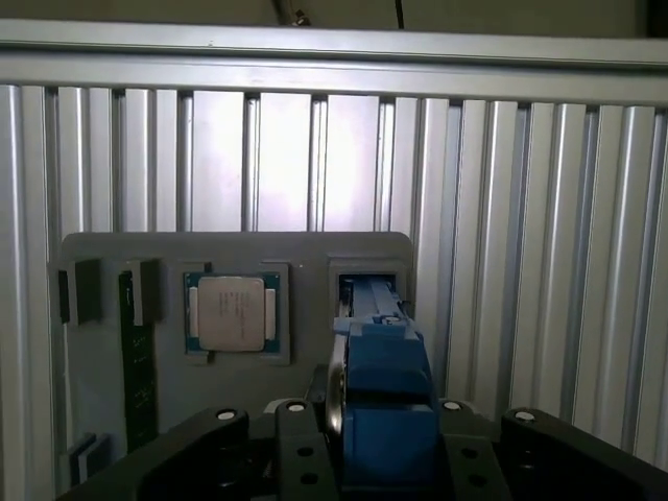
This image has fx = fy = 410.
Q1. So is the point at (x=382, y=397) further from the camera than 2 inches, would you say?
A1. Yep.

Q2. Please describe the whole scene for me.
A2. A grey fixture sits against a silvery, ridged metal surface and holds a square computer processor and a dark green strip in its slots. A blue part in front of the camera reaches into a recess on the right of the fixture. Dark gripper parts with round screw heads fill the bottom of the view.

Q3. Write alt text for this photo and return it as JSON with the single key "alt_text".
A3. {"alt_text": "Wrist camera view of a gripper with a blue part reaching a grey fixture that holds a computer processor, on a ridged metal surface"}

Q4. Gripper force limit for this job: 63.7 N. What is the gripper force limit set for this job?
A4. The gripper force limit is 63.7 N.

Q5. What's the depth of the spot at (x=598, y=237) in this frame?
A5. 9.5 inches.

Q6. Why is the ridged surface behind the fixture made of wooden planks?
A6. It isn't wooden; the ridged surface looks like silvery metal.

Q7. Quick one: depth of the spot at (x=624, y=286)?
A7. 9.6 inches.

